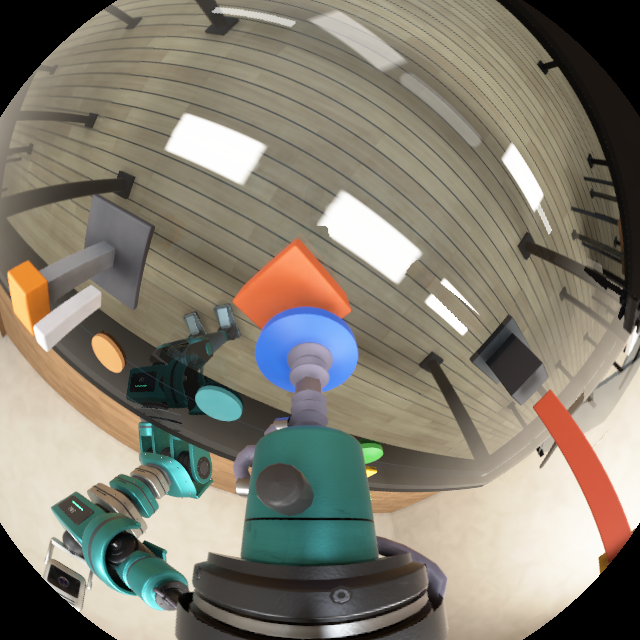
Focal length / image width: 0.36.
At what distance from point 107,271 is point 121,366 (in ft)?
0.44

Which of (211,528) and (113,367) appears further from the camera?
(211,528)

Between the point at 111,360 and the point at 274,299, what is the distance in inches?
10.24

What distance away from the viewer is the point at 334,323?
0.12 meters

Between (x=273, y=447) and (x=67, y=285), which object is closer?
(x=273, y=447)

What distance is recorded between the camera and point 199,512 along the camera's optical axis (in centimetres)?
200.0

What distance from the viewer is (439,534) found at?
2.37 metres

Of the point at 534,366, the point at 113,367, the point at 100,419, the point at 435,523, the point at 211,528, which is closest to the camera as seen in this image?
the point at 534,366

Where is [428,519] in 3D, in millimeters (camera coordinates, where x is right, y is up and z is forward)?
(2034, -3740, 2767)

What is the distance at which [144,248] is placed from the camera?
14.6 centimetres

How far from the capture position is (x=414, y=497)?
296.5 centimetres

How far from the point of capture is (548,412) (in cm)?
14.2

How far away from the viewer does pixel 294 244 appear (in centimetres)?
13.7

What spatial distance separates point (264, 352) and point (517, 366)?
27.9 cm

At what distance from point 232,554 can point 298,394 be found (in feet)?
12.05

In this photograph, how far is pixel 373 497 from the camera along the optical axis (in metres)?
2.67

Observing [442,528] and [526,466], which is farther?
[442,528]

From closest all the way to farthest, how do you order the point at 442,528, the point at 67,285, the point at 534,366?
the point at 67,285 < the point at 534,366 < the point at 442,528

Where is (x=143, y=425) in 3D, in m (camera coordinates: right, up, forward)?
(-0.623, -0.372, 0.575)

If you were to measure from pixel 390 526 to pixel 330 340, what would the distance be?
5471 mm

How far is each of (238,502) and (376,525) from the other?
2.78 metres

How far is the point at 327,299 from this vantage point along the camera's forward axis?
0.15 metres

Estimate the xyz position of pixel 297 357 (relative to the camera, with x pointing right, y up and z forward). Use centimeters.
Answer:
(-1.2, -1.9, 11.6)
